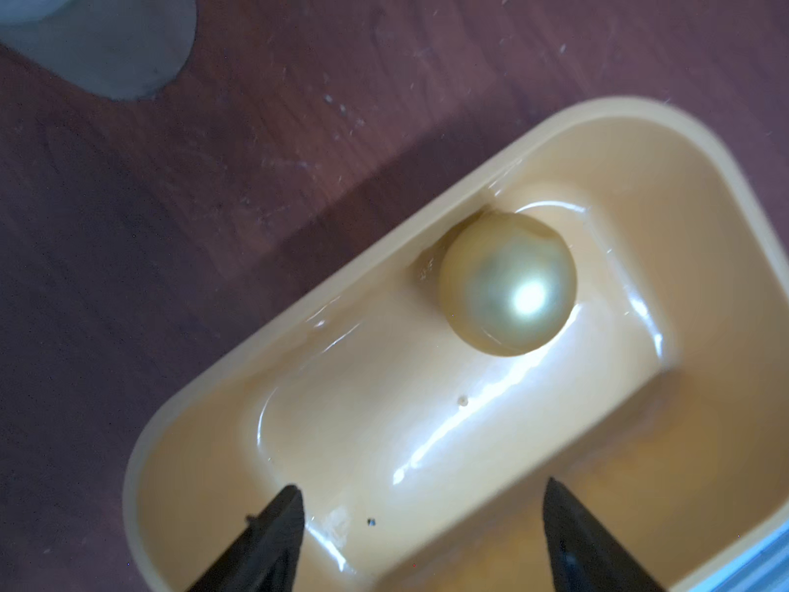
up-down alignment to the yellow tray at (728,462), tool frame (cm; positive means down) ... 3
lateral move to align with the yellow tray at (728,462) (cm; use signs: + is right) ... 13
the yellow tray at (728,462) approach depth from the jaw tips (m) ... 0.04
